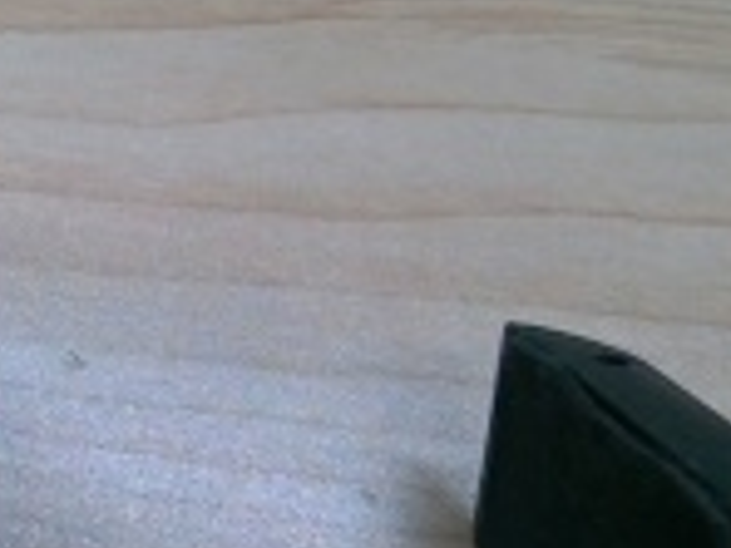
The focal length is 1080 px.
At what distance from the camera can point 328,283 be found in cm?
12.4

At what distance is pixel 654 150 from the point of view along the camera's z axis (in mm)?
146

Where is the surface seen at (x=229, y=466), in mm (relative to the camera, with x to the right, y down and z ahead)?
(-14, 20, 109)

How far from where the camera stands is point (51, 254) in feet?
0.389

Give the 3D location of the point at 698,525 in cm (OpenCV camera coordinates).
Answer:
(1.9, 1.5, 6.8)

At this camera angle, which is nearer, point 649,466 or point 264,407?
point 649,466

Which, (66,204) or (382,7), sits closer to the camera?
(66,204)

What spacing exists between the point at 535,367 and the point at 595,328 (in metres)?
0.043

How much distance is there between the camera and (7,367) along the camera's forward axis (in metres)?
0.110

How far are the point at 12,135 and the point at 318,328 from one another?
0.145 feet

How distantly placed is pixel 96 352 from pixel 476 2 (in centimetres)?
7.4

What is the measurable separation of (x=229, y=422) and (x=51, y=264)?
0.090 ft

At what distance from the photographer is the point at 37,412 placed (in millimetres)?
107

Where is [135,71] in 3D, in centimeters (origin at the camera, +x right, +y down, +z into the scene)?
(-2.9, -2.6, 13.6)

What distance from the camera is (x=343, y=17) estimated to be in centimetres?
14.9

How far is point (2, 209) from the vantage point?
0.396ft

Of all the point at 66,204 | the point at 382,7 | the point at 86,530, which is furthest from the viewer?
the point at 382,7

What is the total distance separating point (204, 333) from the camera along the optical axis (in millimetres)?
117

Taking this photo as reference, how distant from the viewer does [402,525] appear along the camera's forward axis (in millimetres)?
109

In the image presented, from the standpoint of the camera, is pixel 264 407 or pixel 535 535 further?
pixel 264 407

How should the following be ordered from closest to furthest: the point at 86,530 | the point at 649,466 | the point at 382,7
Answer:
the point at 649,466, the point at 86,530, the point at 382,7

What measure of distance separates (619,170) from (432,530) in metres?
0.055

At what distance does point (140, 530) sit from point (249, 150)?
0.166 ft
